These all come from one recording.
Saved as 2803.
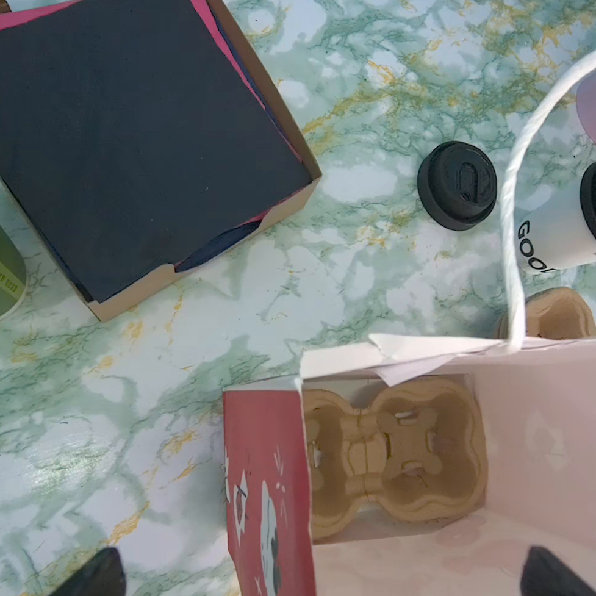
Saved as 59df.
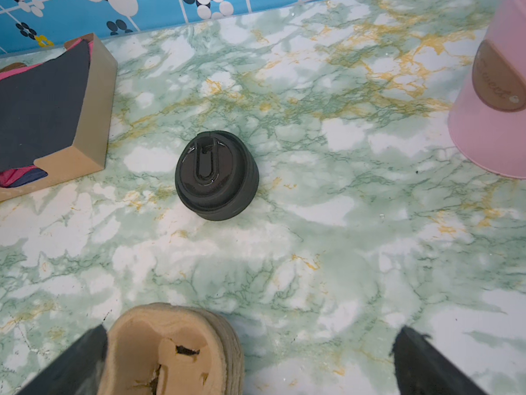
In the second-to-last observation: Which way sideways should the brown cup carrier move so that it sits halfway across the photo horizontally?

left

